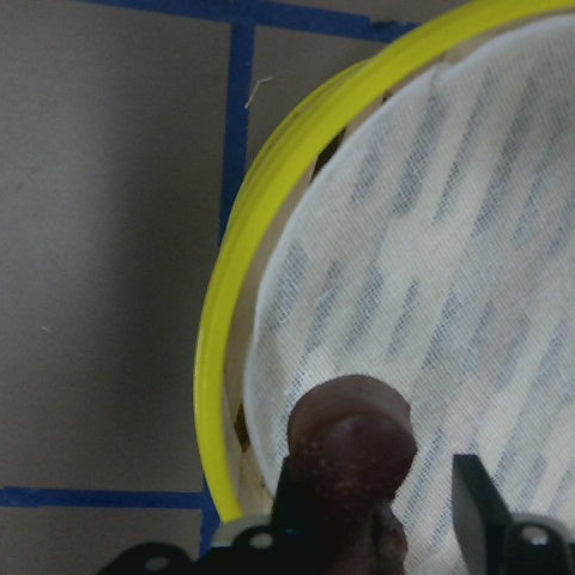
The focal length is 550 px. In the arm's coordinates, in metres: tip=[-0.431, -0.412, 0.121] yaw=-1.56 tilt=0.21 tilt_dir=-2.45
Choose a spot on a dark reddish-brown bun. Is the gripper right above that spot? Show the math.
Dark reddish-brown bun: pixel (352, 447)
Going straight down, the gripper lands at: (380, 488)
Error right in the picture ≈ -0.010 m
Error up in the picture ≈ 0.020 m
Picture right, in the arm's axes = (cos(yaw), sin(yaw)) = (cos(-1.56), sin(-1.56)) = (0.011, -1.000)
Picture up, in the arm's axes = (-sin(yaw), cos(yaw)) = (1.000, 0.011)
Move = error right * picture right + error up * picture up = -0.010 * (0.011, -1.000) + 0.020 * (1.000, 0.011) = (0.020, 0.010) m
New position = tip + move = (-0.431, -0.412) + (0.020, 0.010) = (-0.411, -0.402) m
Distance to move = sqrt(0.020^2 + 0.010^2) = 0.022 m
Lined up (within 0.02 m)? 0.022 >= 0.02, so no
